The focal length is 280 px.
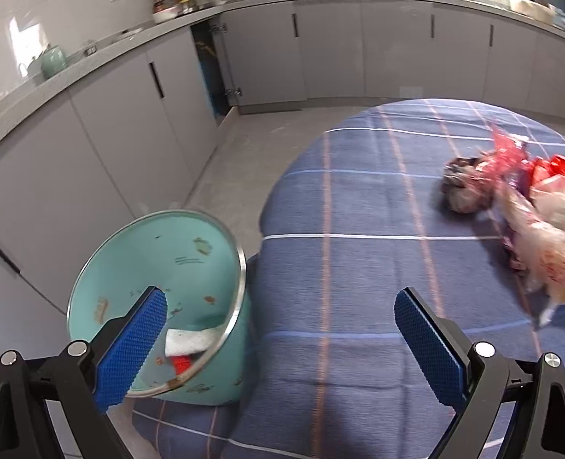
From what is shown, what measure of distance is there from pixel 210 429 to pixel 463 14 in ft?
6.656

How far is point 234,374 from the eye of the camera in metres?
0.275

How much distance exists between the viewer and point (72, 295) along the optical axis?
257 millimetres

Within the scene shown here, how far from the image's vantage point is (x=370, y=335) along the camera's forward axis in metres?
0.180

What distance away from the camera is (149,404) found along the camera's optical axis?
36.8 cm

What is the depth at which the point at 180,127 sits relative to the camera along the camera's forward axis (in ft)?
3.497

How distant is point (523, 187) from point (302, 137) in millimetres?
1397

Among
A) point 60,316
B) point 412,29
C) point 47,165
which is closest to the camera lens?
point 47,165

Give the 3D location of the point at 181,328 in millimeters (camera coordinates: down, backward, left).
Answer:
(165, -430, 166)

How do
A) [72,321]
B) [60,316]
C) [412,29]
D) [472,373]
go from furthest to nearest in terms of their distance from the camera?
[412,29]
[60,316]
[72,321]
[472,373]

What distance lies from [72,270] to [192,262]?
1.499 ft

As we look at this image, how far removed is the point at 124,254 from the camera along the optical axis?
1.089 feet

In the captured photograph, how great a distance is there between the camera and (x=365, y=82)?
1.520m

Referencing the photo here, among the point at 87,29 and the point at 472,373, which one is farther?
the point at 87,29

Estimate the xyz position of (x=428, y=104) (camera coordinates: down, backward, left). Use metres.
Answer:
(-0.204, -0.394, -0.245)

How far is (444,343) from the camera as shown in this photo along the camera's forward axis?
0.239ft

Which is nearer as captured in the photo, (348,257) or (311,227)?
(348,257)

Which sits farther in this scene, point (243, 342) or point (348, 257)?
point (243, 342)

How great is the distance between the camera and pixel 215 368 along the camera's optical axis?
22.9 cm

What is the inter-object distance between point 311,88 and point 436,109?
1408 millimetres

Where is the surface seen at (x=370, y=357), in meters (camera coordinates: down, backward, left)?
(0.085, -0.169, -0.058)

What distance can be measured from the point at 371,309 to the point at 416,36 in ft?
5.590

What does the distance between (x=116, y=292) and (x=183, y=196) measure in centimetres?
86.8
